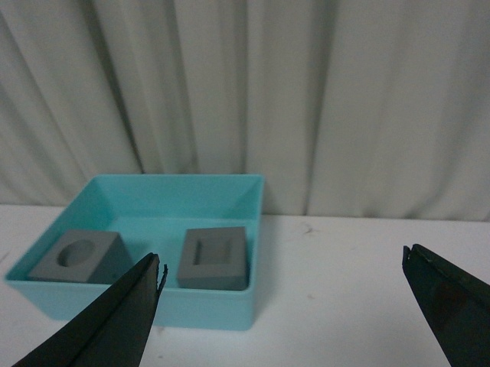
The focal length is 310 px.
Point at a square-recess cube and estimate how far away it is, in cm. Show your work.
Location: (213, 259)
Edge pixels: (181, 258), (246, 258)
Apparent span = 246 − 181 = 65 px
Actual span ≈ 8.8 cm
Depth = focal length × actual span / apparent span = 310 × 8.8 / 65 = 42.0 cm
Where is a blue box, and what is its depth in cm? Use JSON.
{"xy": [111, 202], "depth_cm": 59.0}
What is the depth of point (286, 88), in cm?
42.7
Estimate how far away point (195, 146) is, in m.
0.525
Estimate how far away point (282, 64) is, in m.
0.406
